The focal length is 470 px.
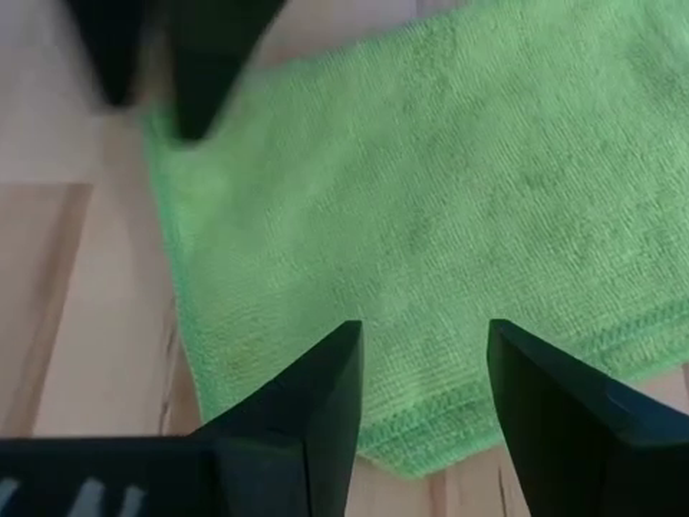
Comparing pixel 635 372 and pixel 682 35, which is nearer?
pixel 635 372

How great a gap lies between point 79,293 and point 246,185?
0.226ft

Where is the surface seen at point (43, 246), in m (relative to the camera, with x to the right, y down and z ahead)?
(-0.109, -0.004, 0.178)

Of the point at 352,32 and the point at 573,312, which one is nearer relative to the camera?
the point at 573,312

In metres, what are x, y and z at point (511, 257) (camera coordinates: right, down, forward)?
(0.058, 0.000, 0.156)

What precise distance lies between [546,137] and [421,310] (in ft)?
0.270

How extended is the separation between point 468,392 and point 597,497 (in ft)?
0.285

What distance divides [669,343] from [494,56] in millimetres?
125

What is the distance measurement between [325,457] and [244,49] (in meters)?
0.140

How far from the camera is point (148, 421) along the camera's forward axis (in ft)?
0.502

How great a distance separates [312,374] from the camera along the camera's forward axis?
0.252 feet

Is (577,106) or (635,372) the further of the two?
(577,106)

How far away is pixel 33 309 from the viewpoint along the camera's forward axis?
0.558 feet

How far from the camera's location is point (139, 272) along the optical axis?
170 mm

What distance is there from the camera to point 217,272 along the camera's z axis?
16.7 cm

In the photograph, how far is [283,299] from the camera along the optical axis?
161mm

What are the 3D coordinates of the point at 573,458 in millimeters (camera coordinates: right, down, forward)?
(33, 29, 64)

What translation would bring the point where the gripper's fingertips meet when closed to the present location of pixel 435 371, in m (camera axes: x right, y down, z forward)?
(0.010, 0.017, 0.040)

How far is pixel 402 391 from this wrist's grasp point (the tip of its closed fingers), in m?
0.045

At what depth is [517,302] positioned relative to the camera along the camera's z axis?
0.151 metres

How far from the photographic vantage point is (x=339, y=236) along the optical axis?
0.166 metres

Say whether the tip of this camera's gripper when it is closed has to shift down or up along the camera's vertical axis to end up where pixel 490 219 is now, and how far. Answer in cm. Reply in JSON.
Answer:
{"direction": "up", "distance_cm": 3.3}

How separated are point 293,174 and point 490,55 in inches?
3.67

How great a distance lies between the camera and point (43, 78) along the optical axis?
0.203 metres

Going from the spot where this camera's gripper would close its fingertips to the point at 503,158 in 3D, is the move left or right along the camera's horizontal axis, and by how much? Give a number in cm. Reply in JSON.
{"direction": "right", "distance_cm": 3.9}
